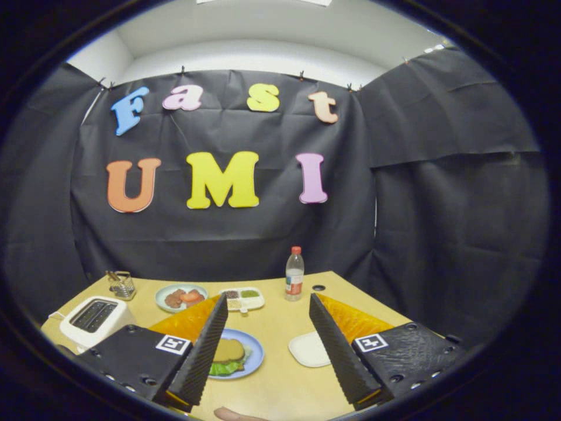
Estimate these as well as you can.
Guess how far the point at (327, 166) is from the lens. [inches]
39.9 inches
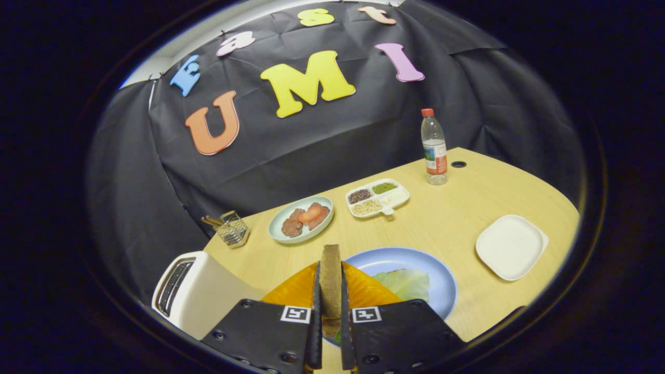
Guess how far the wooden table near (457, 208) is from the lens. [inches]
12.1 inches
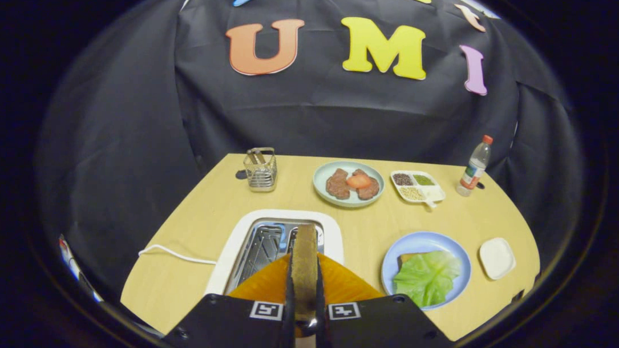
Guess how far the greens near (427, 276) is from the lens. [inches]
8.8 inches
